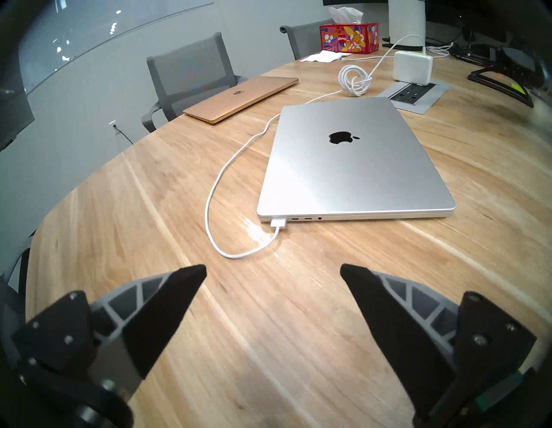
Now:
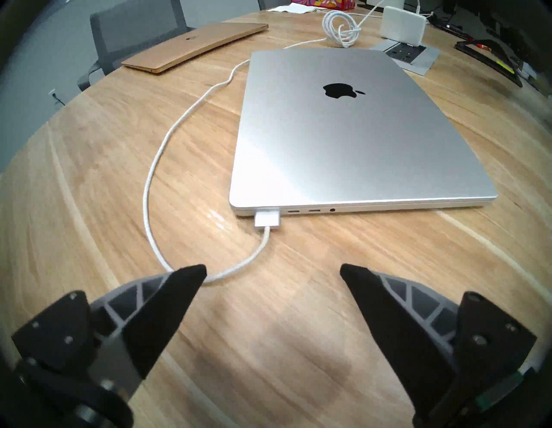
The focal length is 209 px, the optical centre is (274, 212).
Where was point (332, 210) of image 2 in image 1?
[320, 218]
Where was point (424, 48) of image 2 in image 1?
[433, 86]
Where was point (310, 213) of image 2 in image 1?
[306, 220]
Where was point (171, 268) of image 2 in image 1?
[219, 250]
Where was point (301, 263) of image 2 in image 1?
[297, 250]
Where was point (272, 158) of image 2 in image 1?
[285, 186]
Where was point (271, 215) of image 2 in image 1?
[280, 220]
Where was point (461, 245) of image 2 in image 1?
[417, 244]
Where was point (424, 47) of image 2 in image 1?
[434, 84]
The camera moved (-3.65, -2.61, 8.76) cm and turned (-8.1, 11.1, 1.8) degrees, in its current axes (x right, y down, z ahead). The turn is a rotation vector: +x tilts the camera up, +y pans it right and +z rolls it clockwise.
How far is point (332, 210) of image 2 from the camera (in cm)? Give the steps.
Same point in image 1: (320, 218)
Lens distortion: small
Corrected for the turn = (320, 218) rotated by (8.1, -11.1, -1.8) degrees = (279, 188)
Disparity in x = 279 - 332 = -53 px
Pixels from centre = 279 - 274 = 5 px
Depth = (focal length * move right - pixels from centre * move ahead) / disparity = (209 * (-3.65) - 5 * 8.76) / (-53) = (-762.85 - 43.8) / (-53) = -806.65 / (-53) = 15.2 cm
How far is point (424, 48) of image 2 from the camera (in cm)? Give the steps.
Same point in image 1: (433, 86)
Lens distortion: too large to triangulate
Depth ~ 37.6 cm
